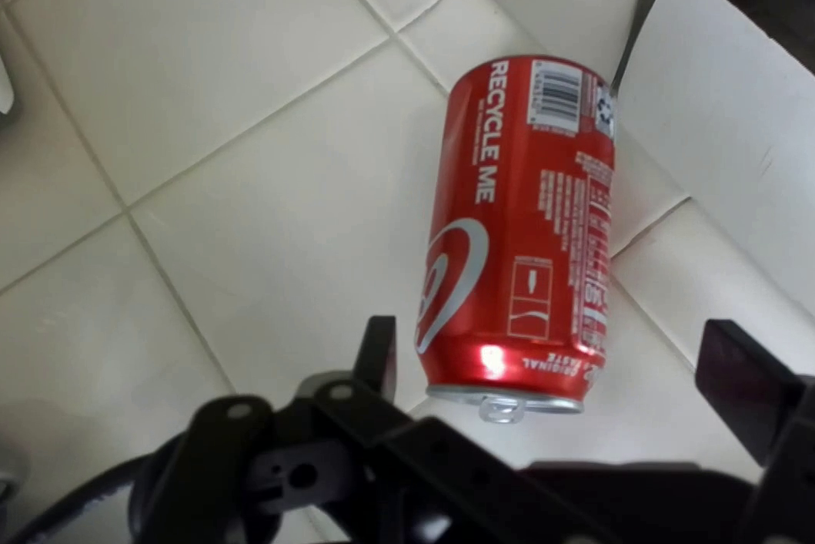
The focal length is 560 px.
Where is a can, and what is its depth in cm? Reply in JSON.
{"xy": [517, 227], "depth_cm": 18.1}
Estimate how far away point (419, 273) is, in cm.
24.7
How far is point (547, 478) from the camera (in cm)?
9.1
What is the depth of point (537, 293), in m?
0.175
